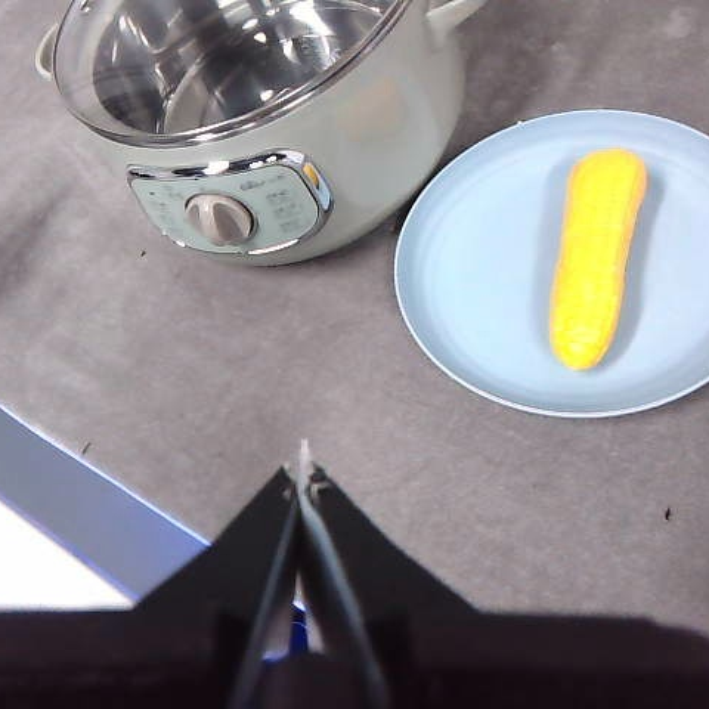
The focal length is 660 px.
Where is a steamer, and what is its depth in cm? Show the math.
Position in the image: (378, 133)
Opposite edges: (92, 132), (451, 132)
Apparent span = 451 − 92 = 359 px
Real span ≈ 21.6 cm
Depth = focal length × real span ÷ apparent span = 660 × 21.6 ÷ 359 = 39.7 cm
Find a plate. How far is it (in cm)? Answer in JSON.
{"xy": [467, 282], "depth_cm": 40.6}
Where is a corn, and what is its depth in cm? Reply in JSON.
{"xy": [600, 251], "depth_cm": 35.1}
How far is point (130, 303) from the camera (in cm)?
49.0
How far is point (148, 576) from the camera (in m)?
0.397
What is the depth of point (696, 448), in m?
0.328
